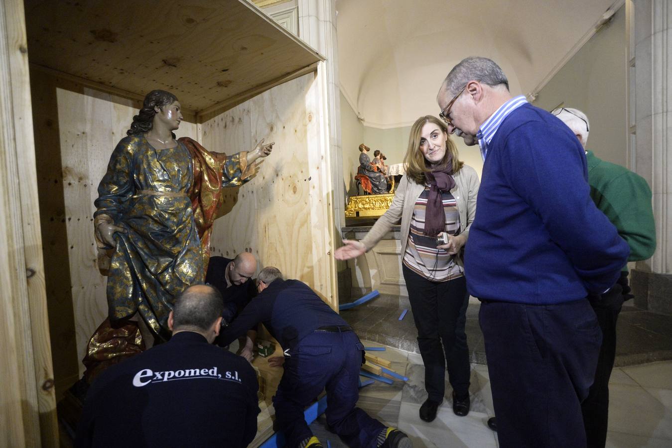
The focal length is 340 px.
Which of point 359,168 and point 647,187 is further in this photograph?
point 359,168

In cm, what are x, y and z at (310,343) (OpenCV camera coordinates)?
(-15, 68, 197)

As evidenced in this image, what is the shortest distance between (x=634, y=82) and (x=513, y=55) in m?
5.69

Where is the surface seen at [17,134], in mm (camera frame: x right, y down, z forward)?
(-929, -262, 1001)

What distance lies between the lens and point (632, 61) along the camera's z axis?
13.2 feet

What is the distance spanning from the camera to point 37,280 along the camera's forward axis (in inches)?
40.6

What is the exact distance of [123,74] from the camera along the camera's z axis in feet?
7.81

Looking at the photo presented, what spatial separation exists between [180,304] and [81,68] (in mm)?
1923

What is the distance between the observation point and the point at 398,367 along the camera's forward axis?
121 inches

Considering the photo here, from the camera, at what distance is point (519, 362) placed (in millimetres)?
1096

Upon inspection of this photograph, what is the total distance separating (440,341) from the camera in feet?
7.34

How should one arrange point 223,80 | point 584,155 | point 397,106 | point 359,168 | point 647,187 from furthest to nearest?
1. point 397,106
2. point 359,168
3. point 223,80
4. point 647,187
5. point 584,155

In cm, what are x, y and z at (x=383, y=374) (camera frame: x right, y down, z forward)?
(39, 125, 285)

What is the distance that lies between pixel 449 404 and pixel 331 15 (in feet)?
15.1

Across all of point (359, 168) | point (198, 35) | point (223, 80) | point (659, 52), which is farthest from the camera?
point (359, 168)

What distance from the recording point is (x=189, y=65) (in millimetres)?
2352

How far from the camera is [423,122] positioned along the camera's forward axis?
2.08m

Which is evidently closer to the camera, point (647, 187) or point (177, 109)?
point (647, 187)

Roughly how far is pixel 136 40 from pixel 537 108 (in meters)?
2.16

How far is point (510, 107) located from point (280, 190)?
1910 millimetres

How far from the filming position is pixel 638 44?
12.8ft

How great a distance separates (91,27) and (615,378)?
14.2ft

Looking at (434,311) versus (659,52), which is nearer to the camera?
(434,311)
